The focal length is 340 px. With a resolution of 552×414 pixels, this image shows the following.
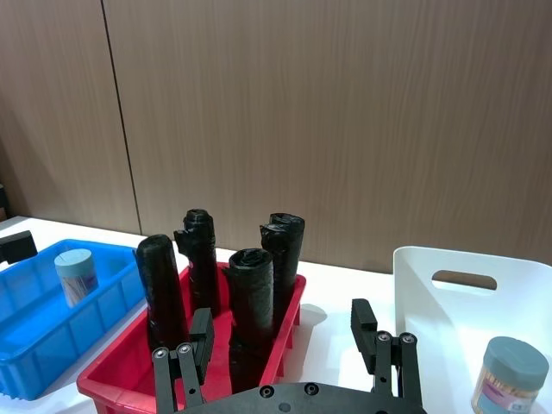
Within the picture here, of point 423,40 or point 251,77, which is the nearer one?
point 423,40

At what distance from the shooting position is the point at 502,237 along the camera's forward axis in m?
0.53

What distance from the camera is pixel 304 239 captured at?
0.64 m

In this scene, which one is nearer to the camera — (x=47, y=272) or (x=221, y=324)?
(x=221, y=324)

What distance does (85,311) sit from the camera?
427mm

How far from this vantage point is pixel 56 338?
0.39 metres

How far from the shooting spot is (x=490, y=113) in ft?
1.55

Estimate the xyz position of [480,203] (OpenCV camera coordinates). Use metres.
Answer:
(0.317, -0.007, 0.518)

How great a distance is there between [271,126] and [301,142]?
59 millimetres

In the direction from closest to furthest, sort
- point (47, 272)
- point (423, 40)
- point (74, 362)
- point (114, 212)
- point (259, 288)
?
point (259, 288)
point (74, 362)
point (423, 40)
point (47, 272)
point (114, 212)

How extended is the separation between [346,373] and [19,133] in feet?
2.79

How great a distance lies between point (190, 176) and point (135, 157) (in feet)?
0.42

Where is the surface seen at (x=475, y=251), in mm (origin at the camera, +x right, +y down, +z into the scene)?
(327, 71, 547)

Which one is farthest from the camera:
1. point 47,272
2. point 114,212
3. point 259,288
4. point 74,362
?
point 114,212

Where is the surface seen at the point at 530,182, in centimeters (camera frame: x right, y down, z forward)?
(36.9, -3.6, 48.6)

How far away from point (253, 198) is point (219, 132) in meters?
0.14

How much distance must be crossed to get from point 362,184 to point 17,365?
50.9cm

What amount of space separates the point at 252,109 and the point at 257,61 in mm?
78

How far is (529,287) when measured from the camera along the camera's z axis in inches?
16.56

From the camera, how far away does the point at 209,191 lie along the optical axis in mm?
669

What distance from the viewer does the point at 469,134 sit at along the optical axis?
490 mm

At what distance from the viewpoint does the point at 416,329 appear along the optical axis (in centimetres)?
47.3

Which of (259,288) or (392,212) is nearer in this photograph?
(259,288)
